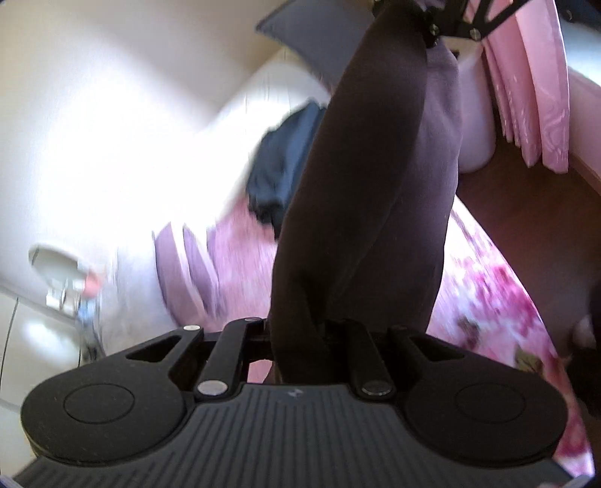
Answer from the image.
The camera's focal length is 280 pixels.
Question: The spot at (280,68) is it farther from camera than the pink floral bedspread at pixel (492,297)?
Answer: yes

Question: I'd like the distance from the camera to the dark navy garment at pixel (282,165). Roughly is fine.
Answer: 66 centimetres

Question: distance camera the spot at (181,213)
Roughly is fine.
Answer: 108 centimetres

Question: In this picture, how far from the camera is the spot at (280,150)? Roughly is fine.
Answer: 67 centimetres

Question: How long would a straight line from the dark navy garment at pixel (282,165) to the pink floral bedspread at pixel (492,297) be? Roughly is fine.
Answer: 54 centimetres

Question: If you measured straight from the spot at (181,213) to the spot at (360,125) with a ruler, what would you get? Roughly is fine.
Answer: 110 centimetres

